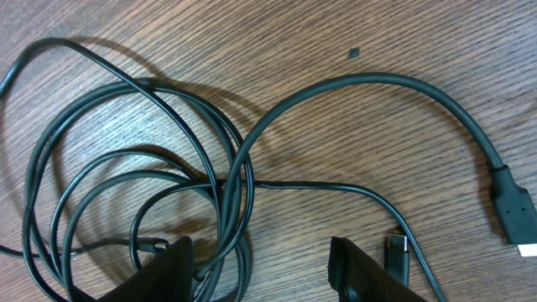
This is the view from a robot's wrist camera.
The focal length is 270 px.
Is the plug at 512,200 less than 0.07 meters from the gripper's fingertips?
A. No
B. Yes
A
